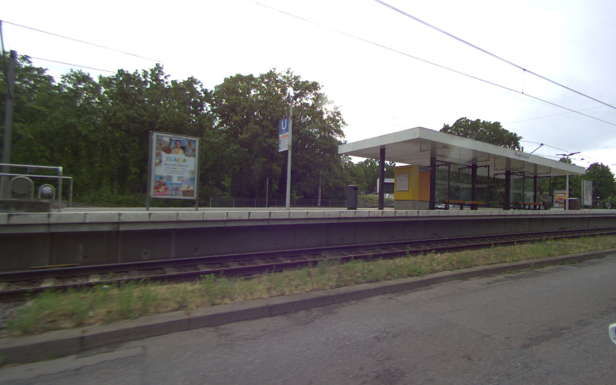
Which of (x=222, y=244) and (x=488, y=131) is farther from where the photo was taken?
(x=488, y=131)

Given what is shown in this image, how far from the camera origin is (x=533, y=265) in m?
7.71

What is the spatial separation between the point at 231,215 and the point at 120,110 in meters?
28.5

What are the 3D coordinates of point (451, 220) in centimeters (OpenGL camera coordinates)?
(628, -119, -1440)

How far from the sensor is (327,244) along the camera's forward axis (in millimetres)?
10675

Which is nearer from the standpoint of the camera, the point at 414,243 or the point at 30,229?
the point at 30,229

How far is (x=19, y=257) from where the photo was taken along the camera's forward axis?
6740mm

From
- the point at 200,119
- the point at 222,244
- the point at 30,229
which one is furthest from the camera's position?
the point at 200,119

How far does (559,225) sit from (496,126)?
39.4 metres

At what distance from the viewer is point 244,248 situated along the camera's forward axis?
9258 millimetres

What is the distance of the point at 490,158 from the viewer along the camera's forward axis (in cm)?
1705

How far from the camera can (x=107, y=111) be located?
111 ft

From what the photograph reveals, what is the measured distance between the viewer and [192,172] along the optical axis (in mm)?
10274

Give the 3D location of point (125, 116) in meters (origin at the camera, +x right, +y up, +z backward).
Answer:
(-17.41, 6.96, -31.46)

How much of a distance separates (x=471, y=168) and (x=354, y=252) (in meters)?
12.6

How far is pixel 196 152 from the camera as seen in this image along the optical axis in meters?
10.4

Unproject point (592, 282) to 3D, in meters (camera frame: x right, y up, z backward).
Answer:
(5.16, -1.58, -5.98)

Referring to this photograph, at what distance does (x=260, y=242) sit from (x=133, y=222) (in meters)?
3.49

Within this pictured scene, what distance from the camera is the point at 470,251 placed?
27.0ft

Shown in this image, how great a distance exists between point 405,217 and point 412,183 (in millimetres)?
3740

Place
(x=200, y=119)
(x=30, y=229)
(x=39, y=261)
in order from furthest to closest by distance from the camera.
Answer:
(x=200, y=119), (x=39, y=261), (x=30, y=229)

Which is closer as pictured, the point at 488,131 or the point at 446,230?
the point at 446,230

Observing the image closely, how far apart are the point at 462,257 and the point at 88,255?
27.2 feet
